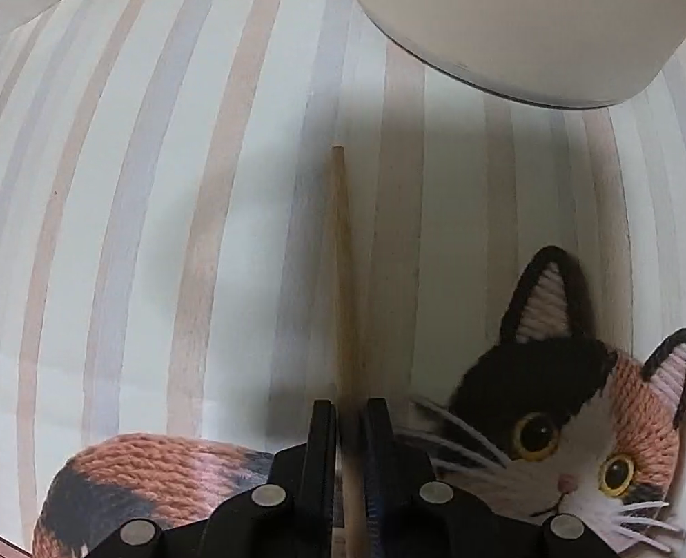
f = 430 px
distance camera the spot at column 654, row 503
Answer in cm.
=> The spot at column 654, row 503 is at a depth of 11.4 centimeters.
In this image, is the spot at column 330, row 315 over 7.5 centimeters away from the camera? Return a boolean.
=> true
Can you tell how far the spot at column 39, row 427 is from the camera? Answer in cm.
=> The camera's distance to the spot at column 39, row 427 comes out to 13.3 centimeters.
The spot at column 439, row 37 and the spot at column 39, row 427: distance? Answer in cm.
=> The distance separating the spot at column 439, row 37 and the spot at column 39, row 427 is roughly 22.4 centimeters.
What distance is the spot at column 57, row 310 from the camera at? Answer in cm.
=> The camera is separated from the spot at column 57, row 310 by 14.3 centimeters.
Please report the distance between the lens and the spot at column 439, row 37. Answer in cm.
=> Looking through the camera, the spot at column 439, row 37 is about 14.2 centimeters away.
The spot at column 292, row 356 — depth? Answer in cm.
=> The depth of the spot at column 292, row 356 is 13.5 centimeters.
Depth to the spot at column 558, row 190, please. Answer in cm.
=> From where the picture was taken, the spot at column 558, row 190 is about 14.2 centimeters away.
